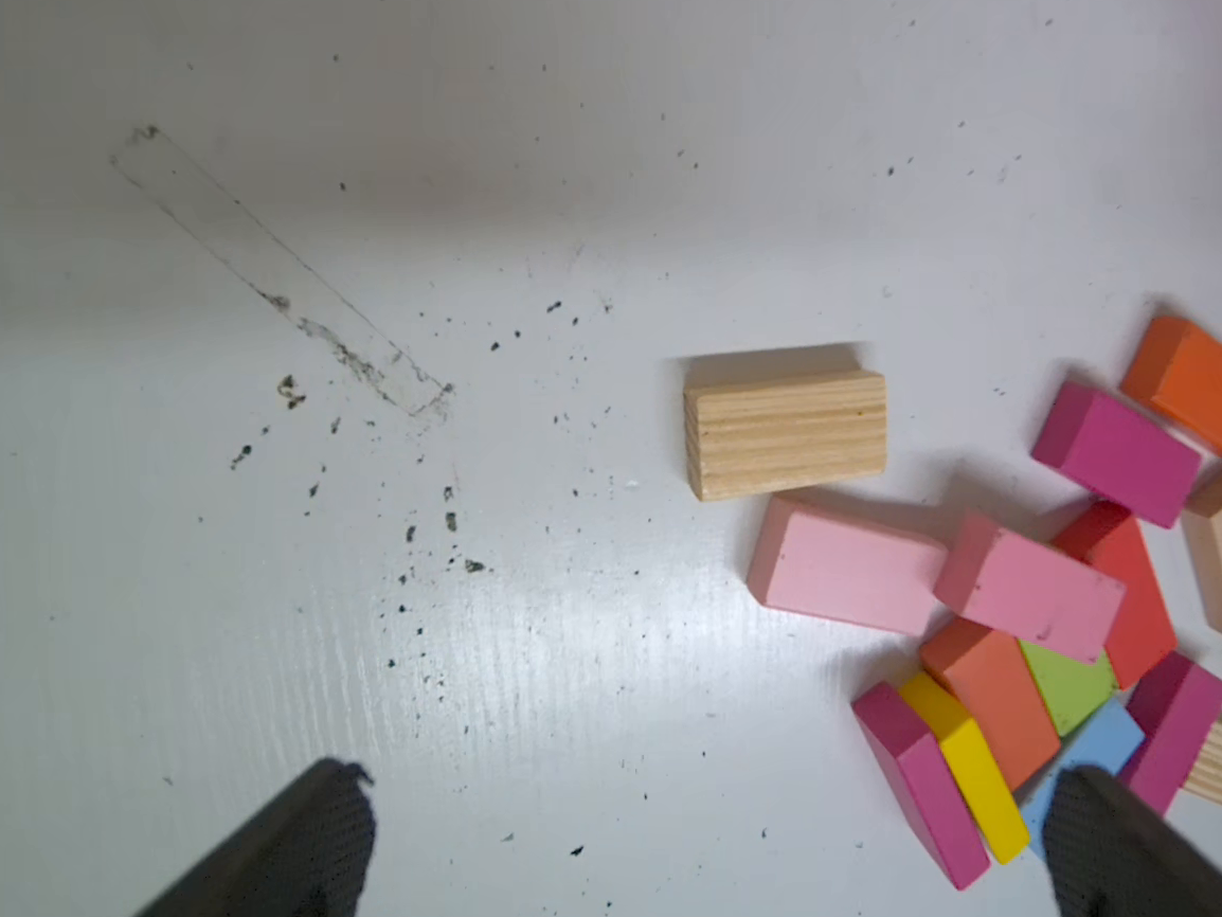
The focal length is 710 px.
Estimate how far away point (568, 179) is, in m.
0.19
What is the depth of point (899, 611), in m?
0.23
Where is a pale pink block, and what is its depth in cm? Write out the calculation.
Location: (839, 569)
Edge pixels: (834, 618), (861, 520)
Span in pixels = √((861 − 834)² + (618 − 520)²) = 102 px
True span ≈ 3.0 cm
Distance from the camera = focal length × true span / span in pixels = 710 × 3.0 / 102 = 20.9 cm
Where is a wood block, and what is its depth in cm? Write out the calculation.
Location: (796, 432)
Edge pixels: (782, 380), (793, 487)
Span in pixels = √((793 − 782)² + (487 − 380)²) = 108 px
True span ≈ 3.0 cm
Distance from the camera = focal length × true span / span in pixels = 710 × 3.0 / 108 = 19.7 cm
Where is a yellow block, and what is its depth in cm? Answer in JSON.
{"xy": [966, 754], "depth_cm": 22.7}
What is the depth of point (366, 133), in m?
0.17
